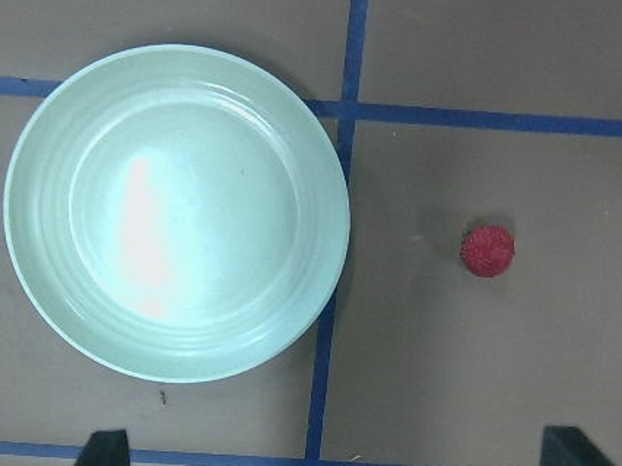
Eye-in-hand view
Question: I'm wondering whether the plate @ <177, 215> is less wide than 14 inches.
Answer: yes

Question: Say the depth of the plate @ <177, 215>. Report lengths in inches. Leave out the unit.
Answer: 16.3

